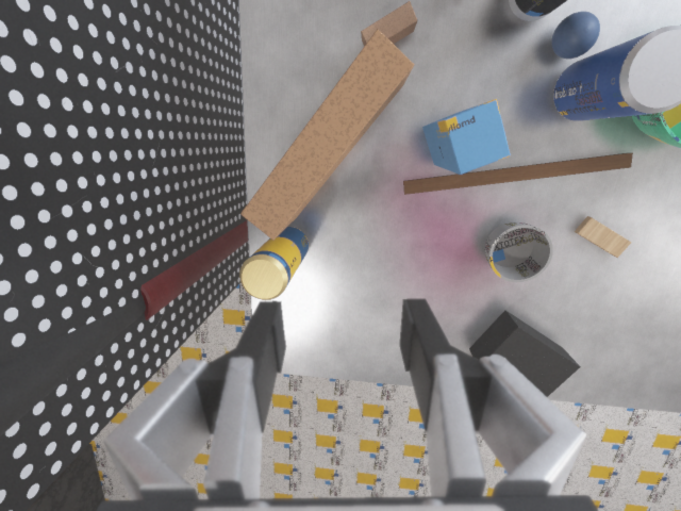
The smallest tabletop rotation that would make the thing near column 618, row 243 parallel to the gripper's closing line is 30°.
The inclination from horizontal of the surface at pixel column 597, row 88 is 90°.
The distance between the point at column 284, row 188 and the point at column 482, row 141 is 7.4 in.
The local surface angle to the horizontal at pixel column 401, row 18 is 0°.
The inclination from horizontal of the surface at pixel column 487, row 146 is 0°.
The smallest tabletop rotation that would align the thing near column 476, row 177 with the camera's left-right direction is 8°.
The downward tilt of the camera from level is 71°.
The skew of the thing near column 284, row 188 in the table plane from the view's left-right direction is 50°.
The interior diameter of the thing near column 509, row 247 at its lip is 2.7 in.
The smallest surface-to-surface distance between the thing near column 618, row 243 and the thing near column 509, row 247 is 1.8 in.
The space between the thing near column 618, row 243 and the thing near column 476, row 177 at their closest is 2.2 in.
